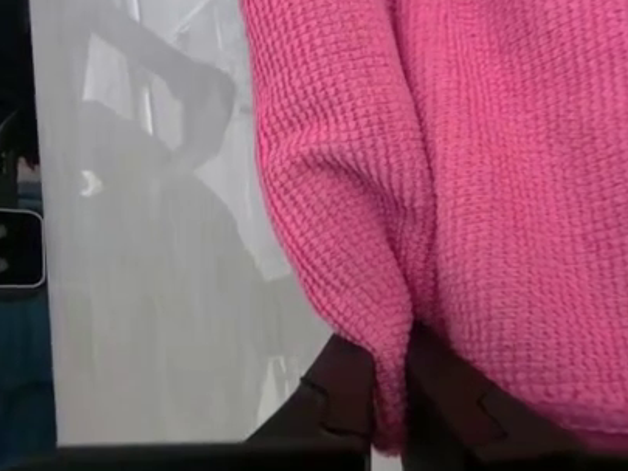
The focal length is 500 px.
distance from camera to point 318,199? A rough figure will do. Reply in plain English.

The camera is separated from point 318,199 by 10 centimeters.

distance from camera to point 555,121? A rough figure will do. Reply in plain English.

The camera is separated from point 555,121 by 9 centimeters.

distance from camera to point 360,106? A rough figure will do. Reply in plain English.

The camera is separated from point 360,106 by 10 centimeters.

